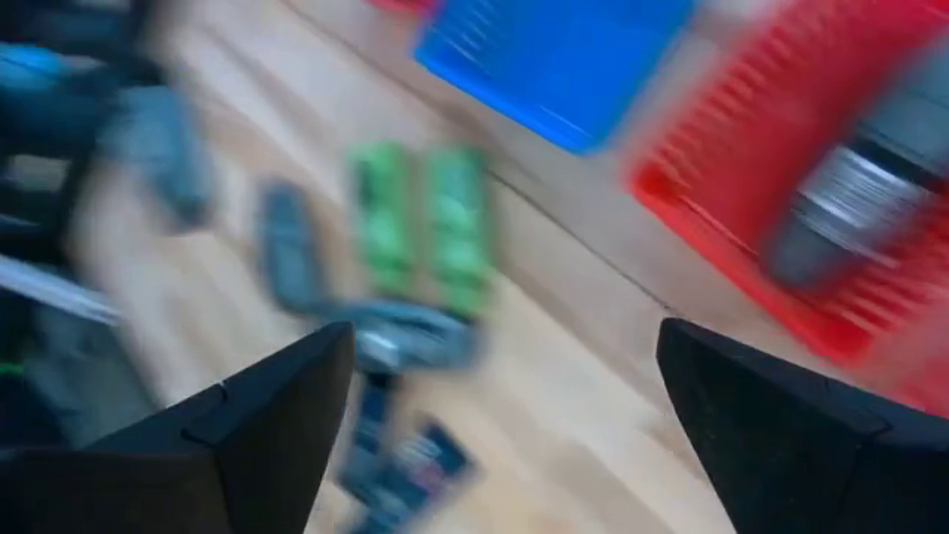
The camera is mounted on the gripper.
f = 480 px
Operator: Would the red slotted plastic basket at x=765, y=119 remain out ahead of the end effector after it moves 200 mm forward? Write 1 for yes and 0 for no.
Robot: 0
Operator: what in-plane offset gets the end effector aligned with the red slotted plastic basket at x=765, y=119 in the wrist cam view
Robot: Right by 131 mm; up by 40 mm.
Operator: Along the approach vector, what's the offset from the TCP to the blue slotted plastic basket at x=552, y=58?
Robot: Around 210 mm.
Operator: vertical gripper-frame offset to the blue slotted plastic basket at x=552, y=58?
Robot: Up by 70 mm.
